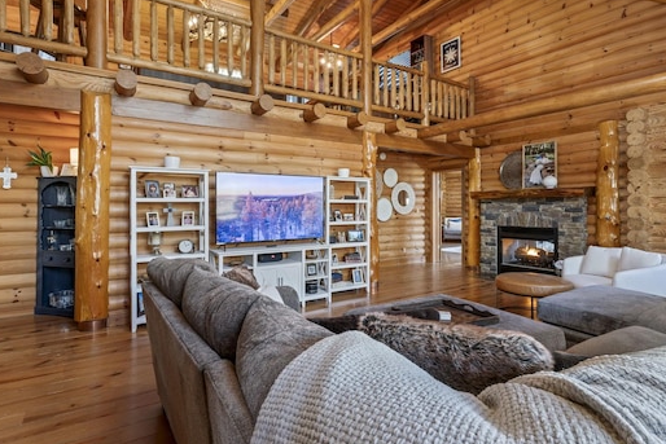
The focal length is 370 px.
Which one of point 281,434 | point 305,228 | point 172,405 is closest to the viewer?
point 281,434

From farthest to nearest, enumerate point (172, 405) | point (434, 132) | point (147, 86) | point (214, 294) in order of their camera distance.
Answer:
point (434, 132)
point (147, 86)
point (172, 405)
point (214, 294)

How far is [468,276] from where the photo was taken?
253 inches

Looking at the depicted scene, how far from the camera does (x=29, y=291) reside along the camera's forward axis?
429 cm

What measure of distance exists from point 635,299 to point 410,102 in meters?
4.15

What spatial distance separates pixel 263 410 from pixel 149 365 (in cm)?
260

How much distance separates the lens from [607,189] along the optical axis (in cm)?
496

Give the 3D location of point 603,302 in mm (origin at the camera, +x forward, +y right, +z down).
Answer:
(2907, 2111, 626)

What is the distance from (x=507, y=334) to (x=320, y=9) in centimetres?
812

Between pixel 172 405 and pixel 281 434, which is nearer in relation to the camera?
pixel 281 434

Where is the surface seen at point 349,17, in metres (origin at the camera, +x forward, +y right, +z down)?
(7.40, 0.32, -4.13)

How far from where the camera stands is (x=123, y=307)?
3940 mm

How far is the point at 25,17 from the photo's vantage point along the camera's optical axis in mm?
3320

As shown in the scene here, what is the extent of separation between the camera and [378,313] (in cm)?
113

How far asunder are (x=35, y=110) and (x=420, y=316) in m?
4.69

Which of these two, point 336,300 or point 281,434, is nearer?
point 281,434

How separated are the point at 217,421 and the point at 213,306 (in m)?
0.44

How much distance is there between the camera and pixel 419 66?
760cm

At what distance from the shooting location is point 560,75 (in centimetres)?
559

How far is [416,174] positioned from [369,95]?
121 inches

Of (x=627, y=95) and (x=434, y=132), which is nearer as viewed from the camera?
(x=627, y=95)

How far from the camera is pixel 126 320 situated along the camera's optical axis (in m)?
3.90

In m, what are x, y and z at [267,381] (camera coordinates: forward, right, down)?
(0.82, -0.14, 0.35)
